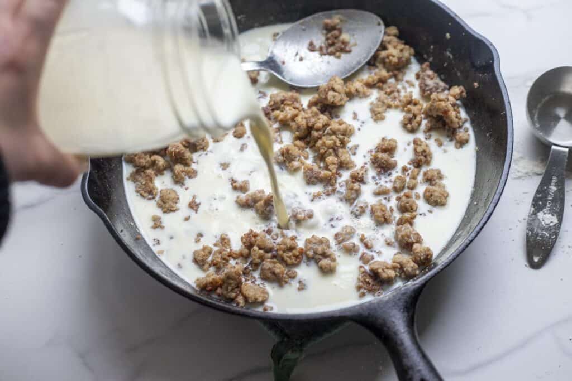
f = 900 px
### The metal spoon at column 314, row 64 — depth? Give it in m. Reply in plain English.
Around 0.618 m.

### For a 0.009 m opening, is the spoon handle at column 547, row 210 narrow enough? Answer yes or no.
no

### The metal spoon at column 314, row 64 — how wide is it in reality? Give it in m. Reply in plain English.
Somewhere near 0.044 m.

